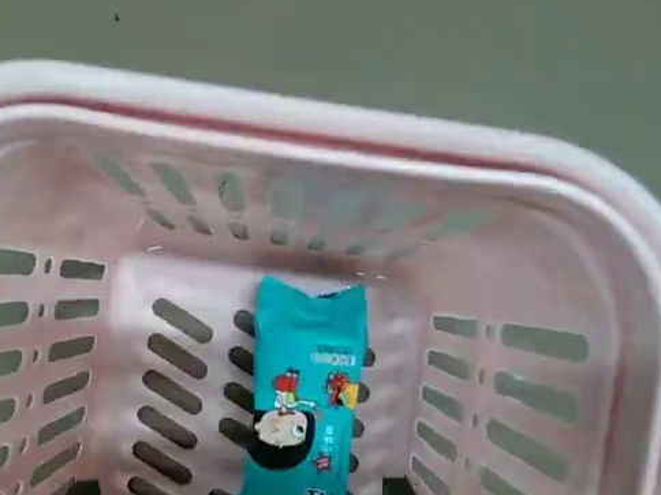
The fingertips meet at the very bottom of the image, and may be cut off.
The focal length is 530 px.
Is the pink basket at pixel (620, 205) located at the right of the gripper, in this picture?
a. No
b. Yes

b

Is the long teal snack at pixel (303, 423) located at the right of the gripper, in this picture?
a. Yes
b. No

a

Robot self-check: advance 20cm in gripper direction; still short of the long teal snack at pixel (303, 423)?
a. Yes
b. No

b

